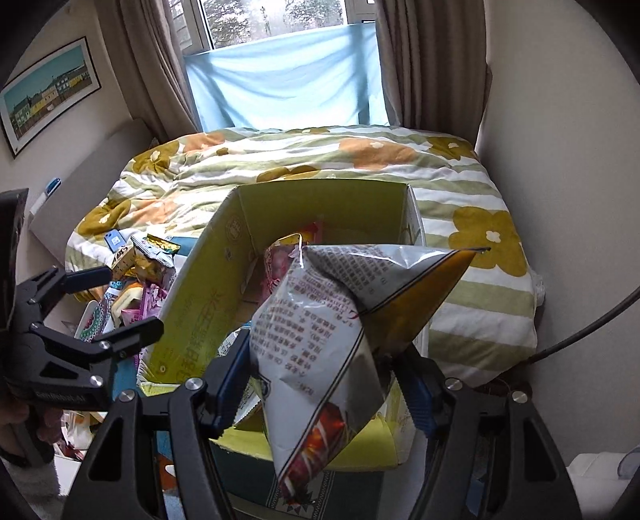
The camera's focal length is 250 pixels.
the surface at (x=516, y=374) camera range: 43.2 cm
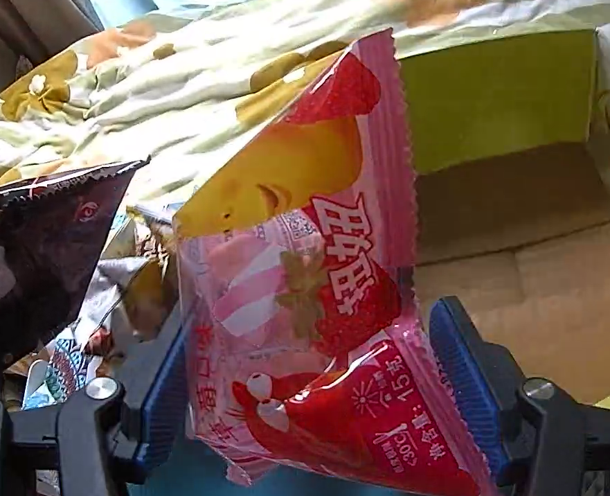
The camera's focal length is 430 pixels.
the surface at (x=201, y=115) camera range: 87.6 cm
